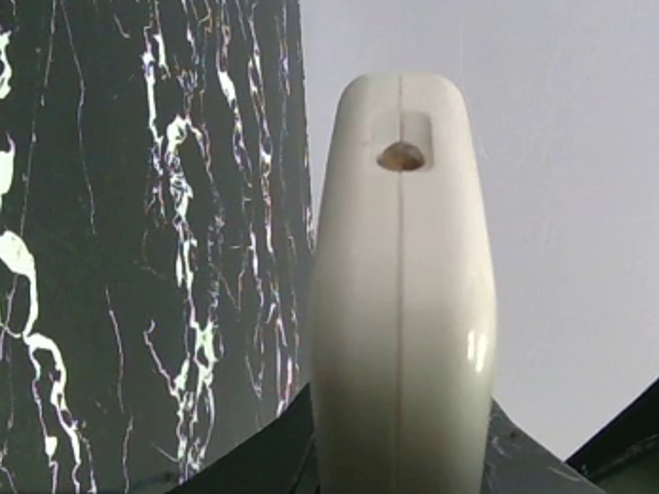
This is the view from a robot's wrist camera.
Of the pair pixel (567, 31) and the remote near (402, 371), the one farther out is pixel (567, 31).
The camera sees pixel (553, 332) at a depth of 680 mm.
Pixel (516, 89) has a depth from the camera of 646 mm.
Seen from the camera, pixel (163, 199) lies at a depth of 364 mm.
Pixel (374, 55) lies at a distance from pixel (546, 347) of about 314 mm.
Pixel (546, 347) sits 685 mm from the camera.
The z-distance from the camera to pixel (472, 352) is 66 mm.
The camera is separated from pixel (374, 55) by 666 mm.
